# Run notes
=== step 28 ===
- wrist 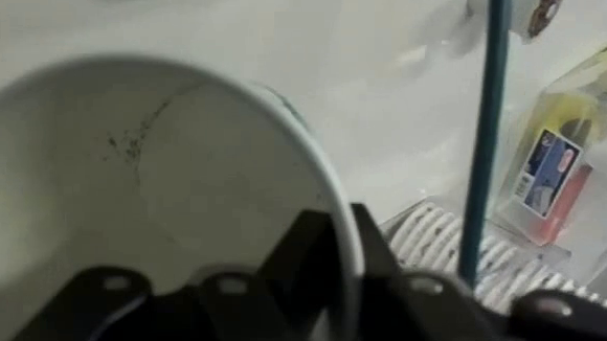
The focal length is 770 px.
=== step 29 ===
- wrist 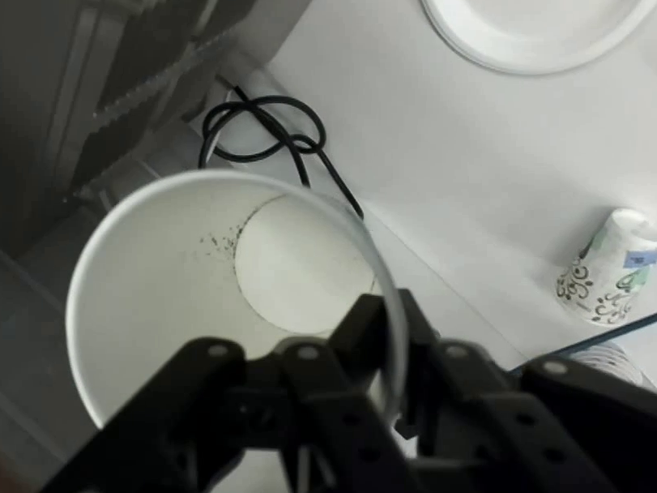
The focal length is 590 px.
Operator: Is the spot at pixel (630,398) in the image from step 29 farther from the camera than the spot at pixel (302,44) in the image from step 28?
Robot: No
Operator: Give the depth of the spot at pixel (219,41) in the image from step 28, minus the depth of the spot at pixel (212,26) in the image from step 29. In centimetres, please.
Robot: -14.3 centimeters
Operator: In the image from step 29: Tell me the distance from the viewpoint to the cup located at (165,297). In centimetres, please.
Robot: Approximately 19.7 centimeters
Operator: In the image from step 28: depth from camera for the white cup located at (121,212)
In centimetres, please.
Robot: Approximately 20.4 centimeters
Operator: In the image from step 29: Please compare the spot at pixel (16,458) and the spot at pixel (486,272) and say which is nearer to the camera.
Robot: The spot at pixel (16,458)
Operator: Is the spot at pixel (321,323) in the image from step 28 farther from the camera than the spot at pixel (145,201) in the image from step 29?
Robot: No
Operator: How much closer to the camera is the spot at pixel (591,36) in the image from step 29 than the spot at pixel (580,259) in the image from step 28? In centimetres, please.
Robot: 22.9 centimeters
